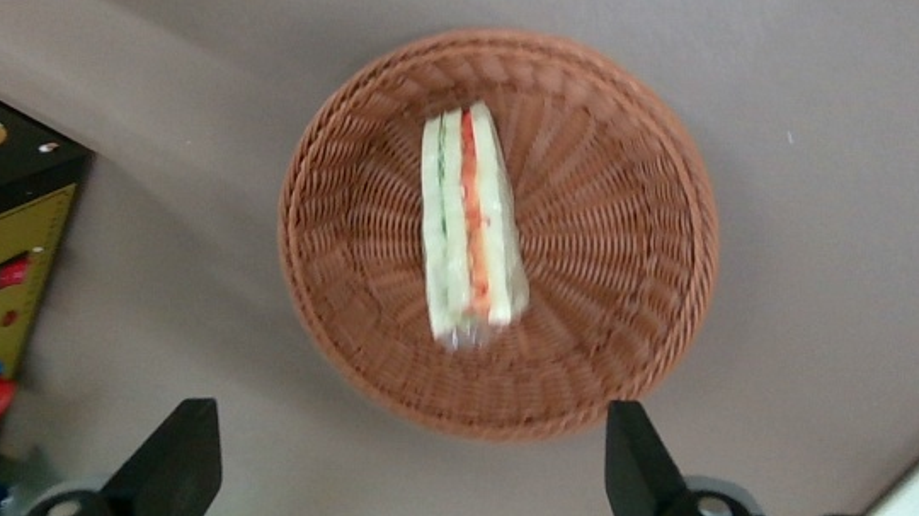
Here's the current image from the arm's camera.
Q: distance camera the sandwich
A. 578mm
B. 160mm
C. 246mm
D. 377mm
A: D
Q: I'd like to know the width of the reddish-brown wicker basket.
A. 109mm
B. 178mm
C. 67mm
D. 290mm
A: D
